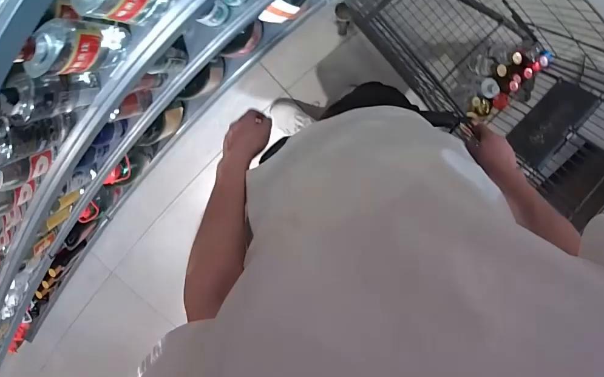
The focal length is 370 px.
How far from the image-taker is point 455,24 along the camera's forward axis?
34.83 inches

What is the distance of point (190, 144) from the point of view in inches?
53.35

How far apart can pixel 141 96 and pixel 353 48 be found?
0.779 m

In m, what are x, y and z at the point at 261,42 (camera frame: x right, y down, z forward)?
(-0.143, -0.483, 1.168)

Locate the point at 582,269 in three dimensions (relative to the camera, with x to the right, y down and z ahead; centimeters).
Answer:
(18.3, 5.1, 19.1)

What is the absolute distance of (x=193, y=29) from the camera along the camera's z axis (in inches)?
31.73

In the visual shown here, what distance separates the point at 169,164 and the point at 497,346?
1348 millimetres

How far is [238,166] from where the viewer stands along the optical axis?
0.551m

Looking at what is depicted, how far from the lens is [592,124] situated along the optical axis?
66.6 centimetres

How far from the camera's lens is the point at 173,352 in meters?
0.343

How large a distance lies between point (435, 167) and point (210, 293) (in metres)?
0.293

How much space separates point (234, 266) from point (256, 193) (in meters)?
0.113

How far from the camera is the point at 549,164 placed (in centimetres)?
72.8

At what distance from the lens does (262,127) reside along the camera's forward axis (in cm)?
65.6

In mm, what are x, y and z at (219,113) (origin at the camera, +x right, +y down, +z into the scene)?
(-297, -271, 1303)

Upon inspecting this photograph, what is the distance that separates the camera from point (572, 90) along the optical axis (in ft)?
2.446

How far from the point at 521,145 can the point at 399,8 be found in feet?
1.607

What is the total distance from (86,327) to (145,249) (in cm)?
71.5
